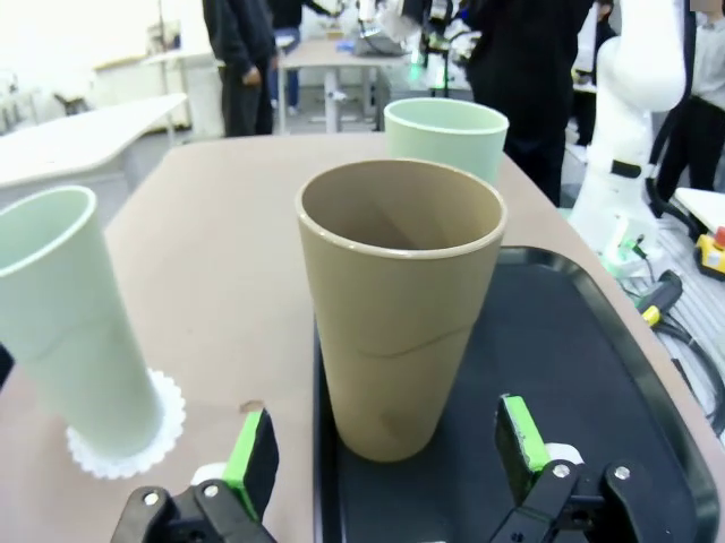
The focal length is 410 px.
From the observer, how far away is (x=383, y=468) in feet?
0.756

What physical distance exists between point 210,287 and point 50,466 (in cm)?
21.7

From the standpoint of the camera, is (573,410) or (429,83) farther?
(429,83)

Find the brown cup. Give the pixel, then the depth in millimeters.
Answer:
(399, 307), 143 millimeters

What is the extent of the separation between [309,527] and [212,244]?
315 millimetres

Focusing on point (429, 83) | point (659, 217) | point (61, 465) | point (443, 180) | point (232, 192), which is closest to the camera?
point (443, 180)

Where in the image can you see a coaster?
(168, 423)

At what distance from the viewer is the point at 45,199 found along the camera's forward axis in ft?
0.603

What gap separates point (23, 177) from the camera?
2.365 ft

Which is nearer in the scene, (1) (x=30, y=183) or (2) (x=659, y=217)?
(1) (x=30, y=183)

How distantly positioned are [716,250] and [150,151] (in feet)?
12.210

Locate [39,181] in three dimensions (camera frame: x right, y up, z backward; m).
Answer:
(-0.744, 0.226, -0.737)

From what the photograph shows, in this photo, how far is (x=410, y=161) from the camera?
194mm

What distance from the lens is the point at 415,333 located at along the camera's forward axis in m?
0.153

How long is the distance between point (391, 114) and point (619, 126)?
0.487 meters

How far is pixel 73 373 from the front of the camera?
0.564 feet

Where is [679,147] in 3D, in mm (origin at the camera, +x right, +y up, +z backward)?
(1767, 725, -1715)

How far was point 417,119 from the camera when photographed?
30.2 cm

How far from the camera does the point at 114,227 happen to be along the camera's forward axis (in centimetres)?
46.4
